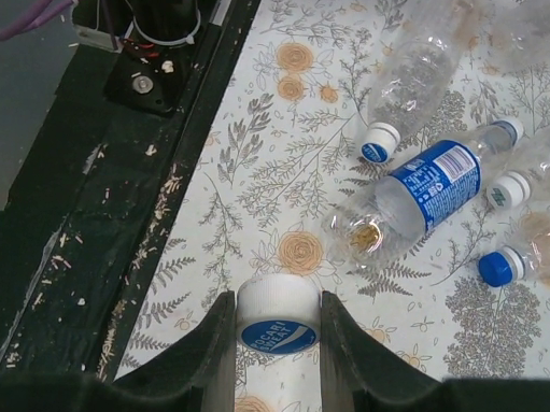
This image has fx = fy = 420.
the blue cap at column 493, row 266, width
Tell me briefly.

Somewhere near 2.5 cm.

Is the white cap at column 278, row 306 or the blue cap at column 493, row 266 the nearer one? Tell me briefly.

That's the white cap.

Depth of the flowered table cover from the viewer? Tell me briefly.

It's 40.1 cm away.

